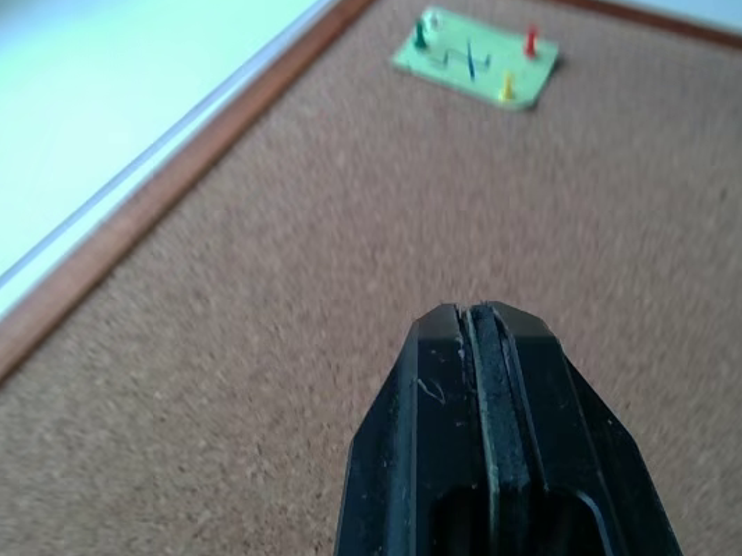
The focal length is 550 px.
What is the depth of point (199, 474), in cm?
16.0
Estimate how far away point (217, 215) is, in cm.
21.7
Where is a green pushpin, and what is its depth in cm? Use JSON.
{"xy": [418, 25], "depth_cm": 28.9}
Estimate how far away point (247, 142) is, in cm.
24.2
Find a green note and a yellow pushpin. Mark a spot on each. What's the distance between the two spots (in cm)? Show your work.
Green note: pixel (453, 50), depth ≈ 28.2 cm
Yellow pushpin: pixel (508, 75), depth ≈ 27.1 cm
Difference across the image ≈ 3.2 cm
Depth difference = 28.2 - 27.1 = 1.1 cm
Total distance = √(difference across the image² + depth difference²) = √(3.2² + 1.1²) = 3.4 cm
